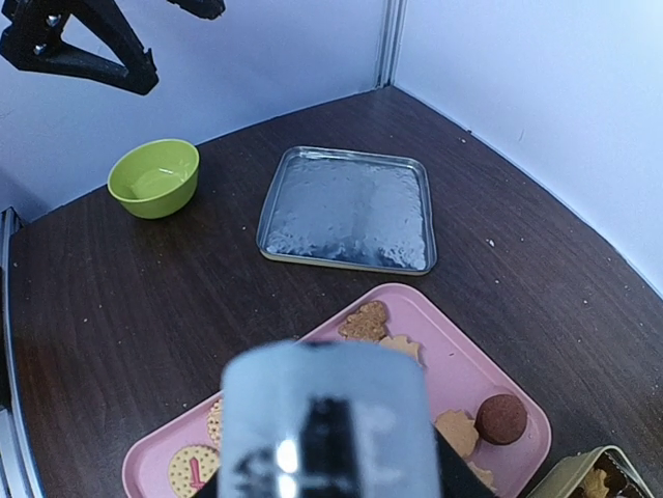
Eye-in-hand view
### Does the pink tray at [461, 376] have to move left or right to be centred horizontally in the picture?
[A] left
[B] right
[A]

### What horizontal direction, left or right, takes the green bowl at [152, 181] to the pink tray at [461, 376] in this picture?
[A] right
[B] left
[A]

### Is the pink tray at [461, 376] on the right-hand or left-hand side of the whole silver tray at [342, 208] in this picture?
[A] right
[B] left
[A]

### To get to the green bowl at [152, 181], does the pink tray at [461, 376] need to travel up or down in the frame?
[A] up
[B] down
[A]

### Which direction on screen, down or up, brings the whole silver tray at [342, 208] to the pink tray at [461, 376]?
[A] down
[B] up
[A]

